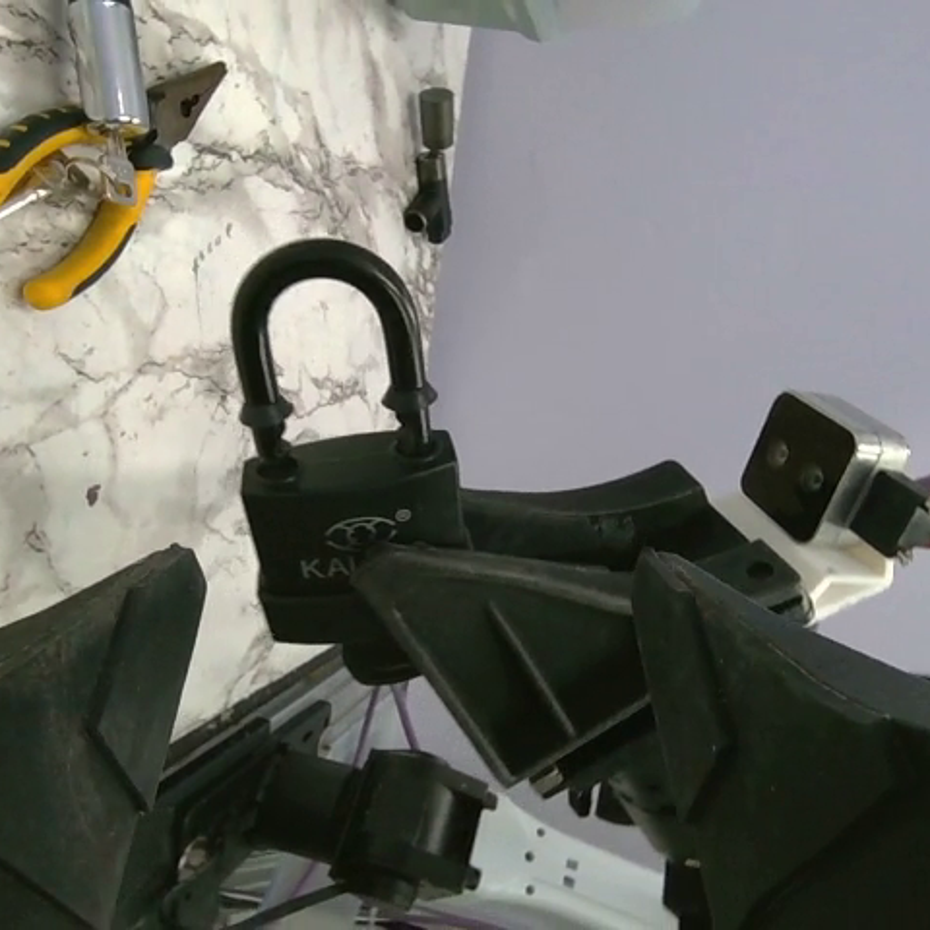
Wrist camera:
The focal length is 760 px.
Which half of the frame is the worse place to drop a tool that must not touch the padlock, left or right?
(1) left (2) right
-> 1
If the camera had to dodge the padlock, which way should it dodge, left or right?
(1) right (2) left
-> 1
